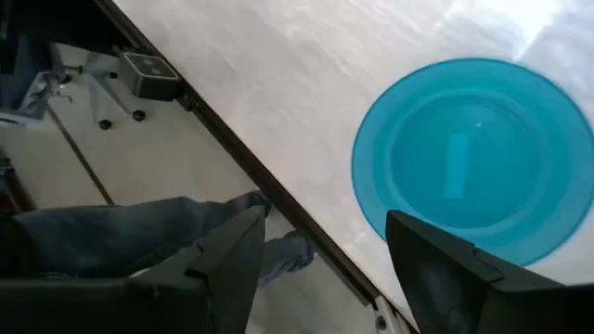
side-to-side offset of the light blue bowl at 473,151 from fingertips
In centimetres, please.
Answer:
11.0 to the right
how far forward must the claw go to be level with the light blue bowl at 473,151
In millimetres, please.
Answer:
103
